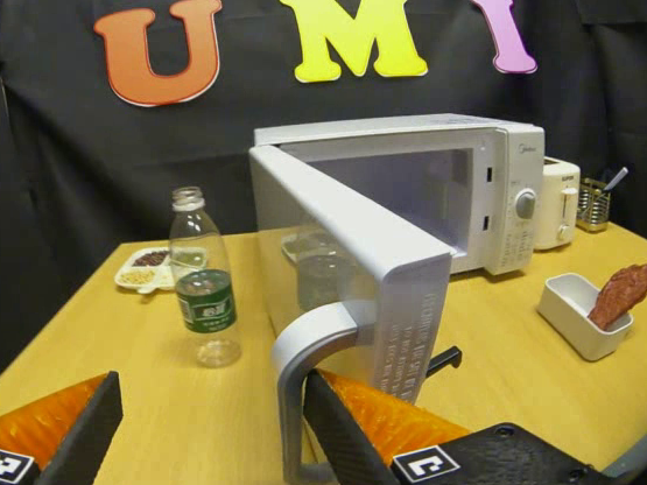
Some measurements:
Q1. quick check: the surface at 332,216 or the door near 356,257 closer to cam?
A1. The door near 356,257

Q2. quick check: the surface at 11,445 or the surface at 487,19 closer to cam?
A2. The surface at 11,445

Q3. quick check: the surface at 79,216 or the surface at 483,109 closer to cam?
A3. The surface at 79,216

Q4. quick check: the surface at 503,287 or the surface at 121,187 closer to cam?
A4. The surface at 503,287

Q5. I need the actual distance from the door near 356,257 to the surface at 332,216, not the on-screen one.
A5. Approx. 3.6cm

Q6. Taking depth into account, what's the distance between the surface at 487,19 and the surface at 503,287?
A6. Approx. 81.0cm

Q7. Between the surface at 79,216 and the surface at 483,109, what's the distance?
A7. Approx. 105.2cm

